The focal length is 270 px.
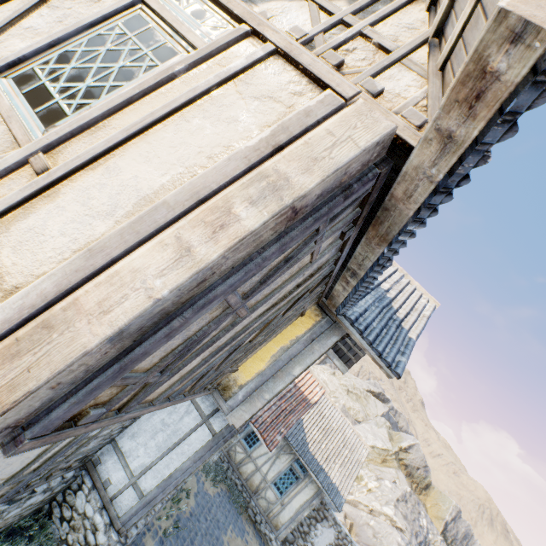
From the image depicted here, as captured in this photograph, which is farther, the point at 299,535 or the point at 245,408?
the point at 299,535

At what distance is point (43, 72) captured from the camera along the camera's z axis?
2.13 metres

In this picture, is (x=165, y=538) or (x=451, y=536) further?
(x=451, y=536)

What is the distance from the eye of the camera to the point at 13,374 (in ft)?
4.52

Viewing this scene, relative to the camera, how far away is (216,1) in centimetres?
227

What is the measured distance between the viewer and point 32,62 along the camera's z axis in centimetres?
218

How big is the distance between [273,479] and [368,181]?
618 inches

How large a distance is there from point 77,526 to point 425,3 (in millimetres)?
9231

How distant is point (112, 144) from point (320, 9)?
7.09ft

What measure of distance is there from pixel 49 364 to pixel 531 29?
99.2 inches

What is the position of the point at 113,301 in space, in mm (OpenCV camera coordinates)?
(-867, 155, 1479)

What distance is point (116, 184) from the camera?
68.5 inches

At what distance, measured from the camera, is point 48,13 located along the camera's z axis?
2.39 m

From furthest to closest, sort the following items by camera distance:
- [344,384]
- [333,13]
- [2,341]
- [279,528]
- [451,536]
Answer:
[344,384] > [451,536] > [279,528] > [333,13] > [2,341]

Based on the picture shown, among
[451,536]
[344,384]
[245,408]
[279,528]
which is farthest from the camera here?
[344,384]

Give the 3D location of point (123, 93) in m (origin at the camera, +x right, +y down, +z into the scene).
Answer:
(-1.07, -1.29, 1.96)

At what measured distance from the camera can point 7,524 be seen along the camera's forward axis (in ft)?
14.7

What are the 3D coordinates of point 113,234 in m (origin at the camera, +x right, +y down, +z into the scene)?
(-0.92, -0.22, 1.58)

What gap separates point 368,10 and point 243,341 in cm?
360

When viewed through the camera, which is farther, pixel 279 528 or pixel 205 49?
pixel 279 528

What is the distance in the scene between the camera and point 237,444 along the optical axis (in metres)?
14.0

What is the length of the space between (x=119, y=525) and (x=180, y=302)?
6.48 m

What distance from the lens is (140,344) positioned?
1643 millimetres
